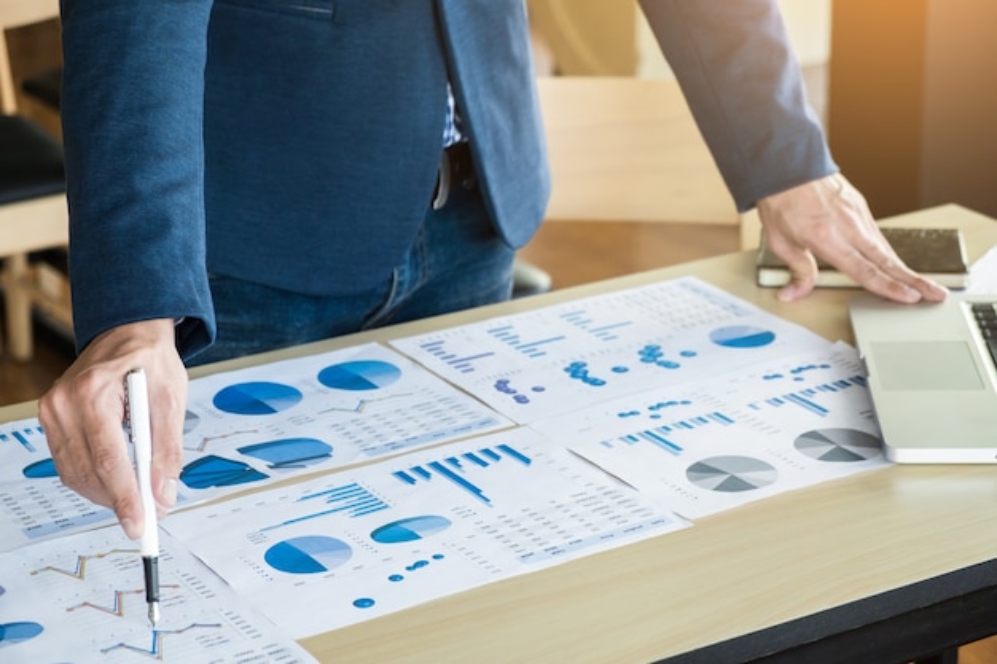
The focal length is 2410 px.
Q: Please, the length of the printed chart document at (x=416, y=529)?
A: I make the printed chart document at (x=416, y=529) about 30cm.
Q: Tell me the distance between the camera and the printed chart document at (x=416, y=529).
A: The depth is 151cm.
Q: What's the distance to the black and white pen from the camera position?
A: The depth is 140cm.
